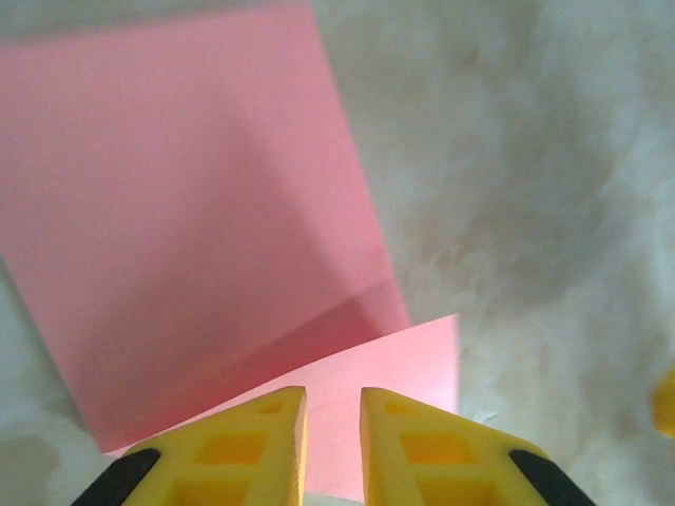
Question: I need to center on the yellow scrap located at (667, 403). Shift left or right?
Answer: right

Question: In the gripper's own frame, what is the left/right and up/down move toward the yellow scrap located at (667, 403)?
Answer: 10.9 cm right / 3.0 cm down

